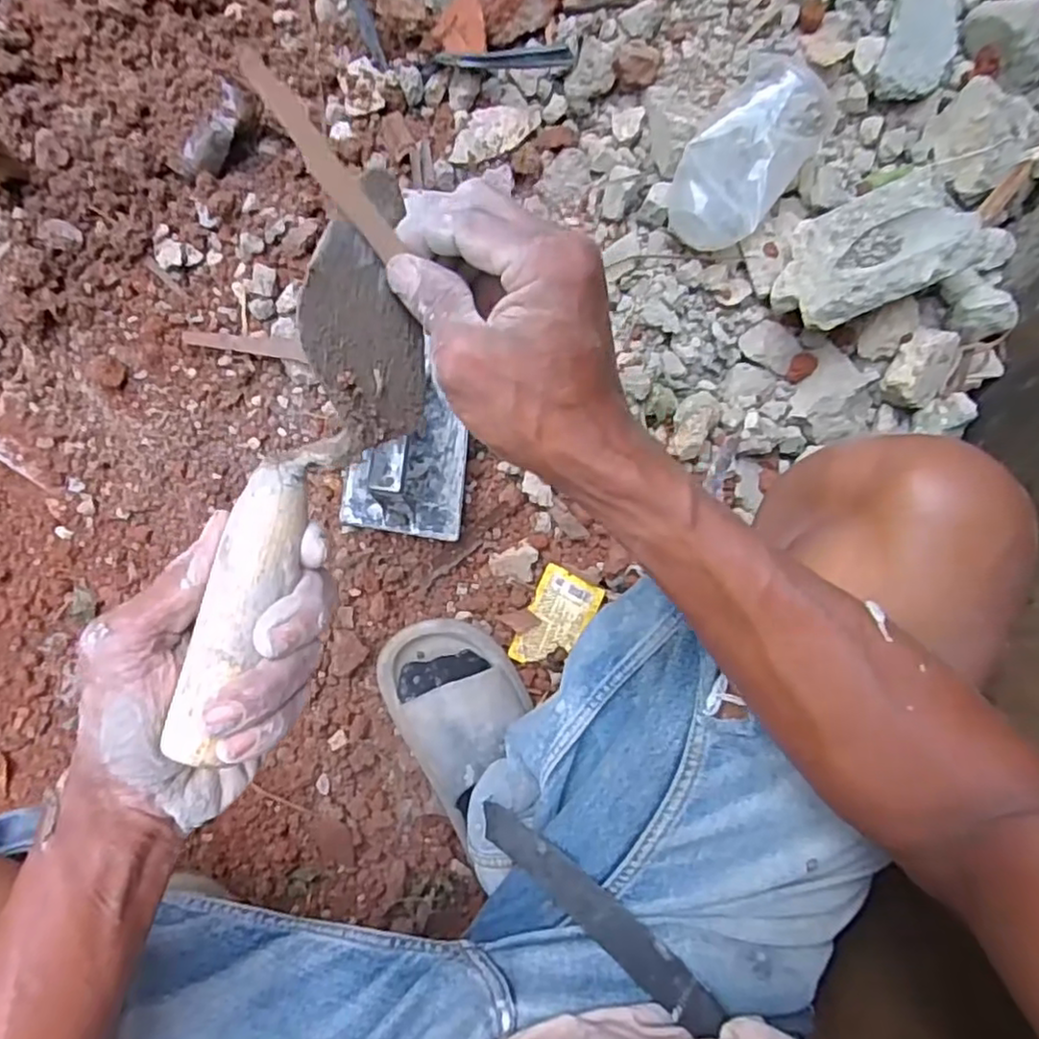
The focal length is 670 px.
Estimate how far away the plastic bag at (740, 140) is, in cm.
59.8
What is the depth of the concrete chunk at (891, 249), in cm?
56.0
